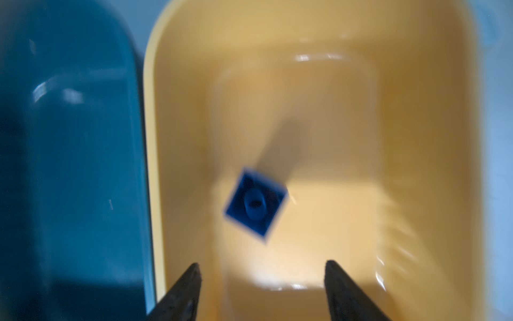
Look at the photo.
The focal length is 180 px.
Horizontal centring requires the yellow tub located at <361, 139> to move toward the left.
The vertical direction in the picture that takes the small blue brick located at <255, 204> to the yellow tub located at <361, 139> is up.
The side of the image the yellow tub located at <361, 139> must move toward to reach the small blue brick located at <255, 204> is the left.
